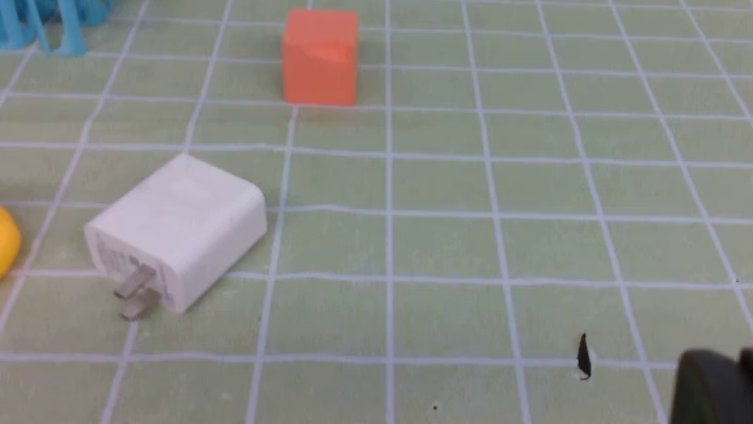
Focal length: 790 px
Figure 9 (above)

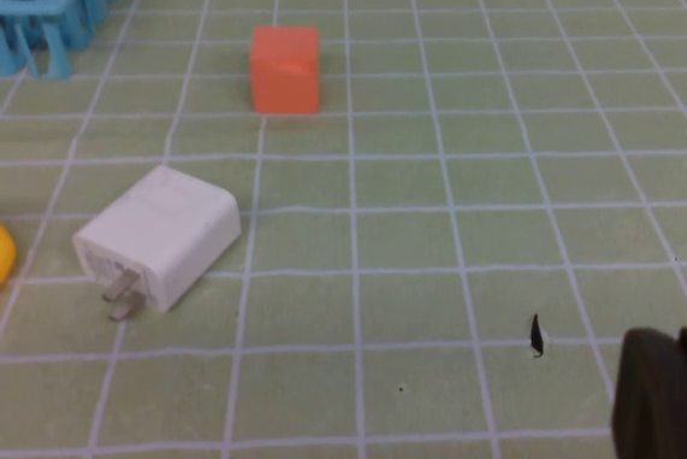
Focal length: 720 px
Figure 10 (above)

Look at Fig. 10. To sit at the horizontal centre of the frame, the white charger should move right.
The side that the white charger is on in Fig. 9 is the left.
